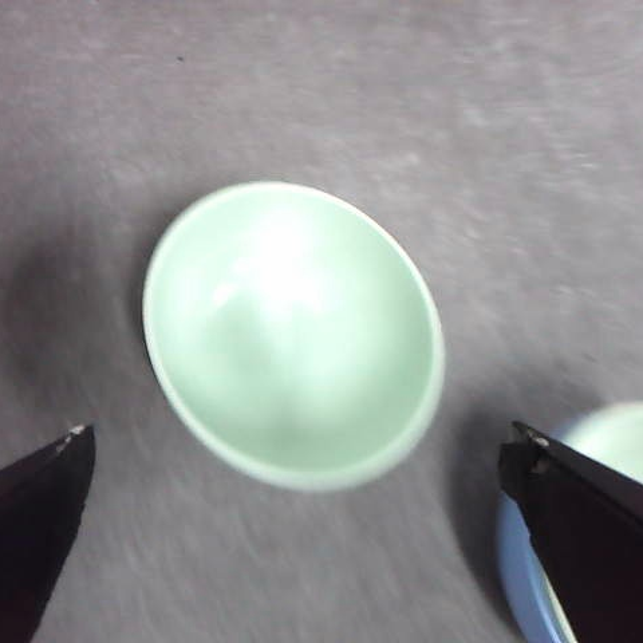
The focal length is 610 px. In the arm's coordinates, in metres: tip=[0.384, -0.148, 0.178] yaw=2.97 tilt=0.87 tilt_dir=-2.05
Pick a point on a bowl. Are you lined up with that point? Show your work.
Bowl: at (294, 327)
Going straight down, the gripper lands at: (179, 536)
Error right in the picture ≈ 0.050 m
Error up in the picture ≈ 0.105 m
Picture right, in the arm's axes = (cos(yaw), sin(yaw)) = (cos(2.97), sin(2.97)) = (-0.985, 0.171)
Picture up, in the arm's axes = (-sin(yaw), cos(yaw)) = (-0.171, -0.985)
Move = error right × picture right + error up × picture up = 0.050 × (-0.985, 0.171) + 0.105 × (-0.171, -0.985) = (-0.067, -0.095) m
Target = tip + move = (0.384, -0.148) + (-0.067, -0.095) = (0.317, -0.243) m
Length of the move = √((-0.067)² + (-0.095)²) = 0.116 m
Lined up (within 0.02 m)? 0.116 ≥ 0.02, so no
